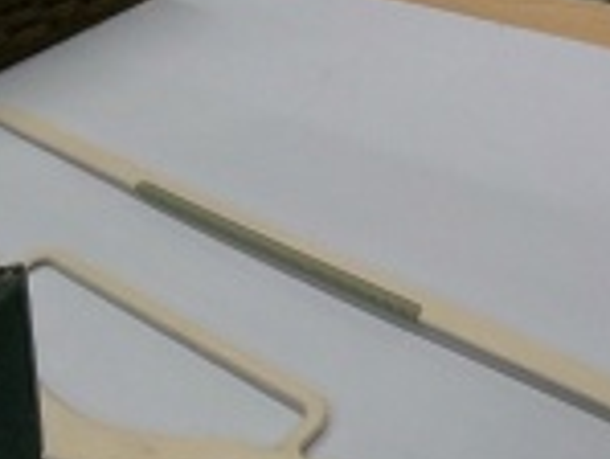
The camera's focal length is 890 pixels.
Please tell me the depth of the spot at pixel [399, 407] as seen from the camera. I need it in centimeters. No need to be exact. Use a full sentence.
From where the picture was taken, the spot at pixel [399, 407] is about 28 cm away.
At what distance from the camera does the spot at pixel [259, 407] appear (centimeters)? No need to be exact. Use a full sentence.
The depth of the spot at pixel [259, 407] is 29 cm.
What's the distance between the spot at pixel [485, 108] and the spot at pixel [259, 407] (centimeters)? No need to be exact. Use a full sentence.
A straight line from the spot at pixel [485, 108] to the spot at pixel [259, 407] would be 20 cm long.
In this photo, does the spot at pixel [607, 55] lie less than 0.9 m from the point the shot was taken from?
Yes.
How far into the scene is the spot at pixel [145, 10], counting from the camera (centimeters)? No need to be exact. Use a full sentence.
The distance between the lens and the spot at pixel [145, 10] is 56 cm.
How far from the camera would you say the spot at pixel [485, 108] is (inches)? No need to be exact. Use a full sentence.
The spot at pixel [485, 108] is at a depth of 17 in.
